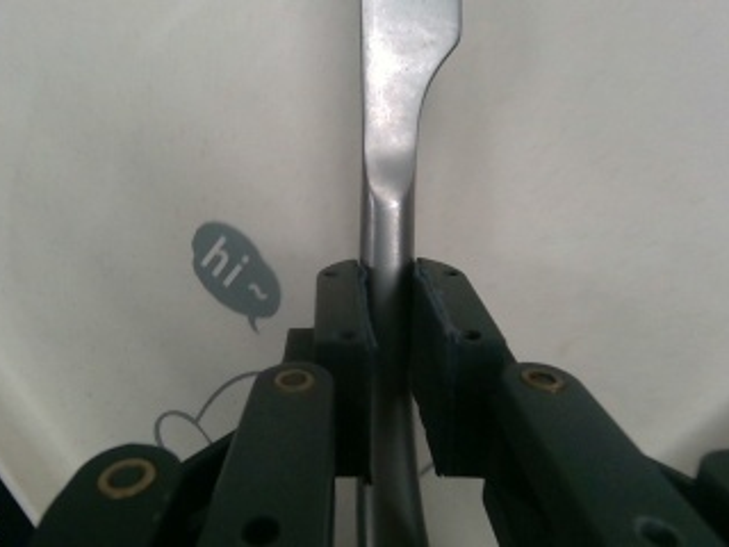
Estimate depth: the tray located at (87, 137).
The depth is 5.6 in.
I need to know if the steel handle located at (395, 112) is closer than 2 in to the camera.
no
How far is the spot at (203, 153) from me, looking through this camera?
5.5 in.
